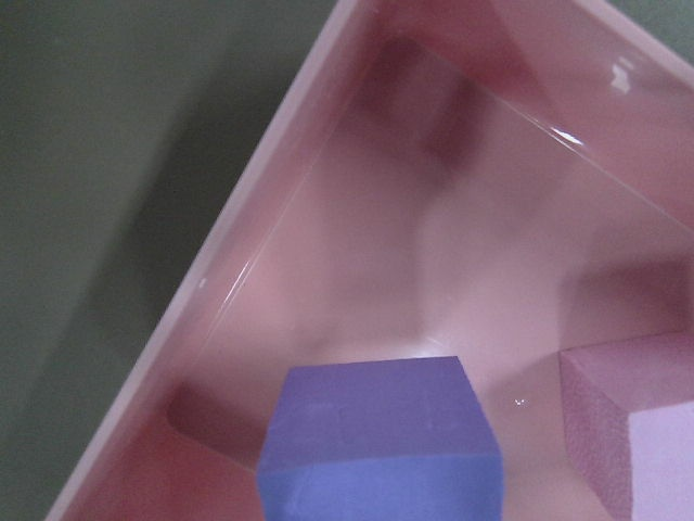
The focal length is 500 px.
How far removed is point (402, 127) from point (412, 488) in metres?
0.158

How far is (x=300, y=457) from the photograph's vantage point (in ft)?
0.391

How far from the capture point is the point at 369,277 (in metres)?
0.243

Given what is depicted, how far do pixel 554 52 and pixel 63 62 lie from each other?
20.3 centimetres

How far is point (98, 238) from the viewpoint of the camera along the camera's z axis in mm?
241

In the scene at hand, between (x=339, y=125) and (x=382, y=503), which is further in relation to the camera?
(x=339, y=125)

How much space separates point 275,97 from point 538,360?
0.179m

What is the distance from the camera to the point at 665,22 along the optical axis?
215 millimetres

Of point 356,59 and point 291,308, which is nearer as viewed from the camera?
point 356,59

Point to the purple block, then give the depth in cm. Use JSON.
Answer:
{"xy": [380, 439], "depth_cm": 12.3}

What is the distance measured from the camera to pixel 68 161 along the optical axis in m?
0.232

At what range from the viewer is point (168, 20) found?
0.217 m

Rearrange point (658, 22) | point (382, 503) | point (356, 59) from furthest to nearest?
point (658, 22)
point (356, 59)
point (382, 503)

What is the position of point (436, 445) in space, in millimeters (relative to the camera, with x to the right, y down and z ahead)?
(21, 43, 118)

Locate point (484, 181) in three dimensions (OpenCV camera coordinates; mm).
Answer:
(63, -37, 231)

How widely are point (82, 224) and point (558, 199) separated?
0.735 feet

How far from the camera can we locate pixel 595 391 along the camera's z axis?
215 millimetres

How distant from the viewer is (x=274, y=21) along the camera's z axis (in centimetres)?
21.7
